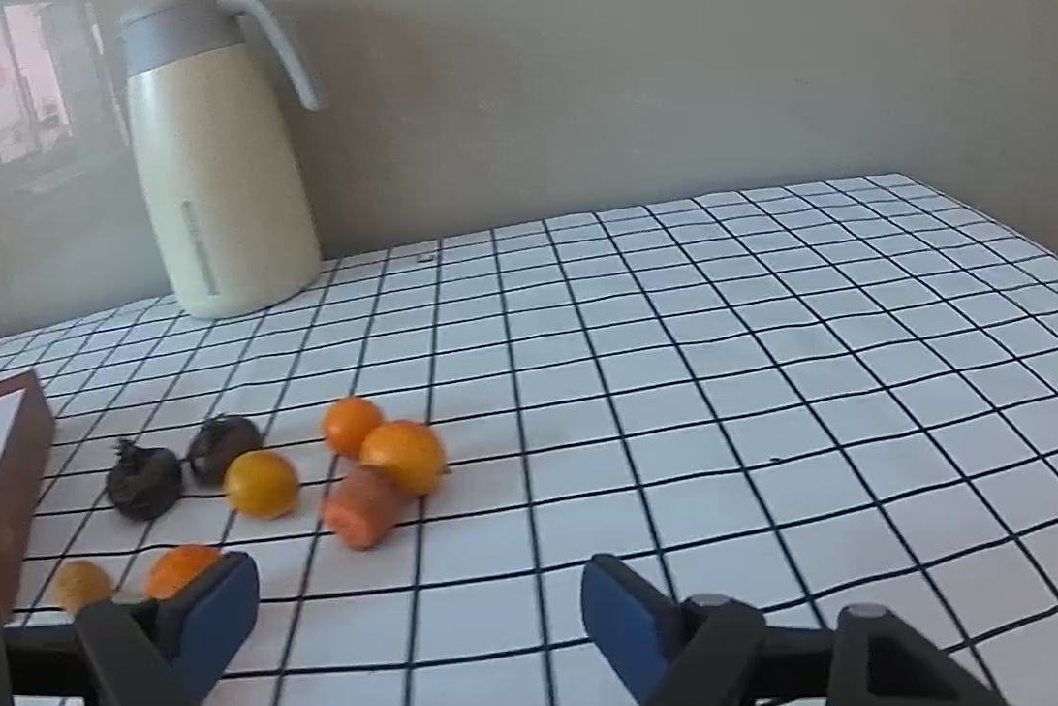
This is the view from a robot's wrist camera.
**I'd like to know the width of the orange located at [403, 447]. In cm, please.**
I'd say 3.5cm.

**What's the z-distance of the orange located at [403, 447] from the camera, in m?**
The depth is 0.305m.

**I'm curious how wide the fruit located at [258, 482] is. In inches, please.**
1.3in

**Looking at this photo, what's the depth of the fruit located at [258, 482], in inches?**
Looks like 12.4in.

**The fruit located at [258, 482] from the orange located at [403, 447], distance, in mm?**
About 68mm.

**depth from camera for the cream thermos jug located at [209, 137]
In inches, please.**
About 19.9in.

